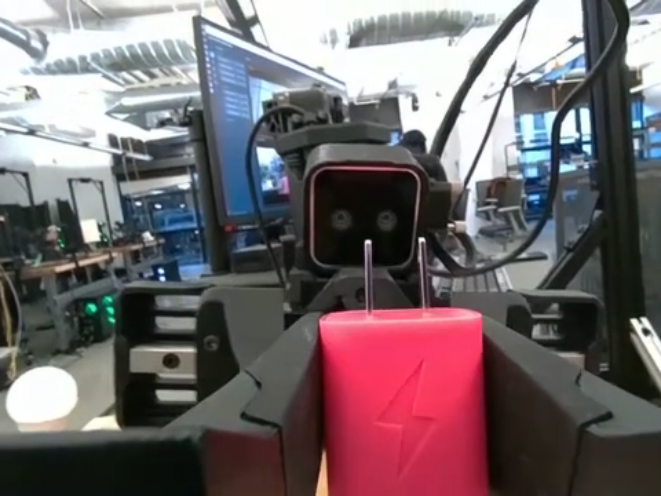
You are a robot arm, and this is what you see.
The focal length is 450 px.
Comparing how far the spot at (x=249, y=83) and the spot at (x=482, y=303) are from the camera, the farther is the spot at (x=249, y=83).
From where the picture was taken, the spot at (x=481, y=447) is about 8.8 cm away.
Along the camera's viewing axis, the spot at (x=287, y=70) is 117.4 cm out.
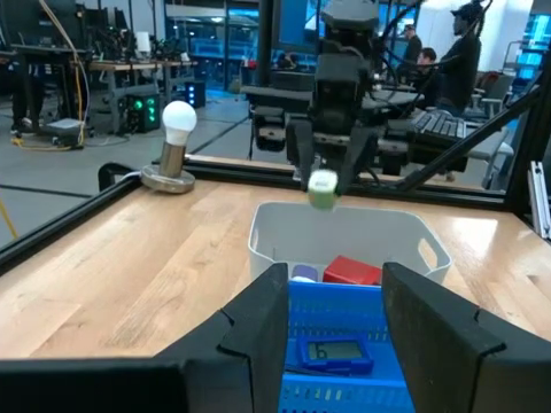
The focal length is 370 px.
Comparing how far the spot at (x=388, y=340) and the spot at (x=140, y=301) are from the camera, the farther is the spot at (x=140, y=301).
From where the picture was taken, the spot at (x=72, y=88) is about 412.1 cm away.
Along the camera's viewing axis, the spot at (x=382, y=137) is 41.7 cm out.
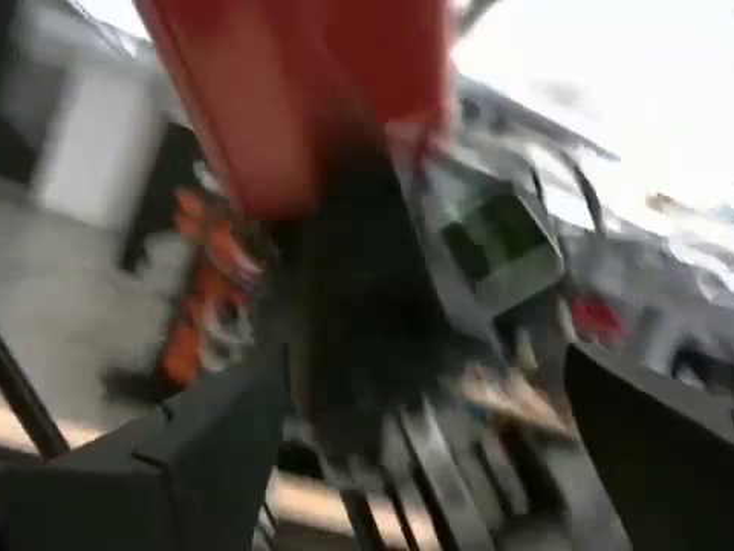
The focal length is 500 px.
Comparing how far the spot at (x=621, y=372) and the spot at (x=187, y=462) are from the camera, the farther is the spot at (x=621, y=372).
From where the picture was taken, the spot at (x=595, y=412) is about 9.3 cm away.
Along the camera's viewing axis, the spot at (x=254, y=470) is 8.6 cm out.
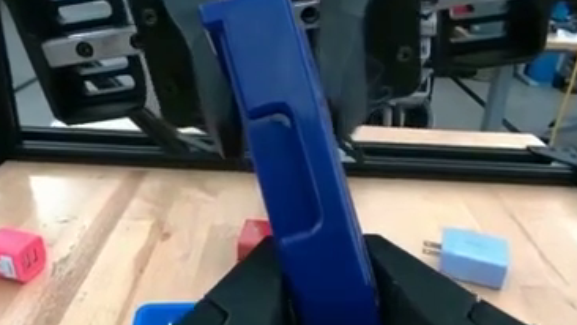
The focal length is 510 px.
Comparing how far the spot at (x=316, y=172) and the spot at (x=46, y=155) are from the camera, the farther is the spot at (x=46, y=155).
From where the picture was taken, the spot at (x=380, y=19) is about 16.5 cm away.
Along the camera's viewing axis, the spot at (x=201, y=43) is 15.3 cm out.
